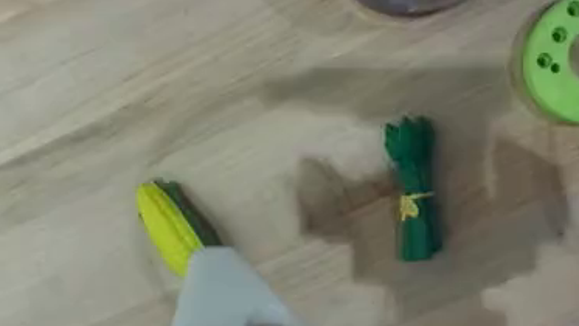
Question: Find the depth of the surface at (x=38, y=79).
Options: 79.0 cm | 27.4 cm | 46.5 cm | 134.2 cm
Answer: 46.5 cm

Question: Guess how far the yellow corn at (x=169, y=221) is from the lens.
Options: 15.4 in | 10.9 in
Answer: 15.4 in

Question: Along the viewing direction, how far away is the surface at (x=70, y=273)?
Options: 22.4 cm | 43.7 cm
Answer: 43.7 cm

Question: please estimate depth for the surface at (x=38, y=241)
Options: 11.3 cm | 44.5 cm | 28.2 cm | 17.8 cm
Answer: 44.5 cm

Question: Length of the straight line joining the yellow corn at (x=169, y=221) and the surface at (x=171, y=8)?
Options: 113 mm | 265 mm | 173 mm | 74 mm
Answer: 173 mm

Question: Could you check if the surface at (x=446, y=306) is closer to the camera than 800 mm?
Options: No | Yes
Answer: Yes

